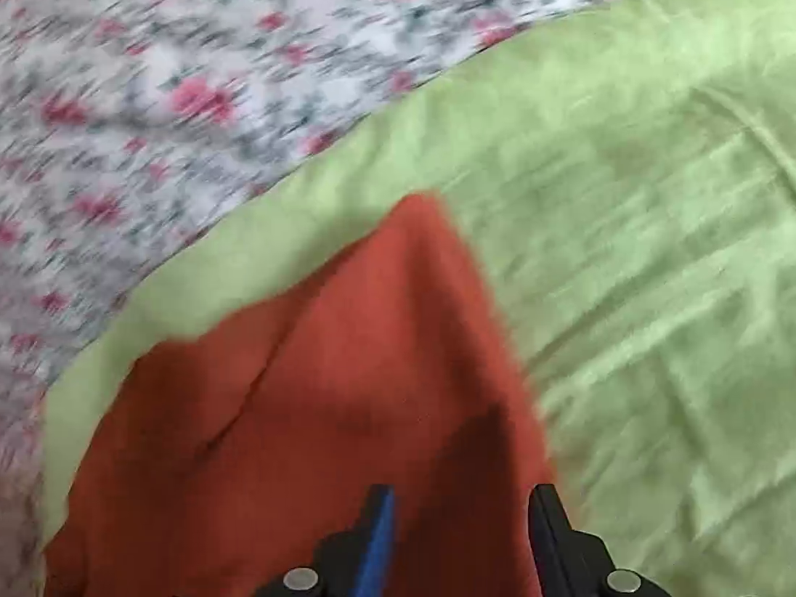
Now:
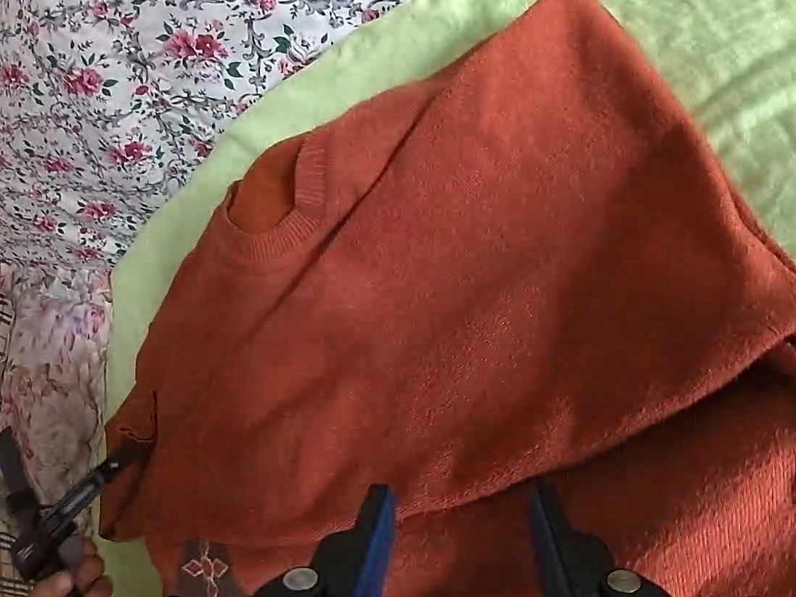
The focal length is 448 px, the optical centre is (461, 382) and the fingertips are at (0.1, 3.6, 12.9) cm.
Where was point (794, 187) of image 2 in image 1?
[618, 467]
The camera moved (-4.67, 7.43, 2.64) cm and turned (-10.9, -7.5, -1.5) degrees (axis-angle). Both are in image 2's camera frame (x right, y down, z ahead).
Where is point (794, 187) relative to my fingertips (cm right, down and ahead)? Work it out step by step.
Match in image 1: (618, 467)
Lens distortion: too large to triangulate
Estimated depth ≈ 11.7 cm
Right of the camera ≈ 12.0 cm
Down from the camera ≈ -7.1 cm
From the fingertips = (right, down, depth) - fingertips = (12.0, -7.1, 11.7) - (0.1, 3.6, 12.9) = (11.9, -10.7, -1.2) cm
Between the fingers? no
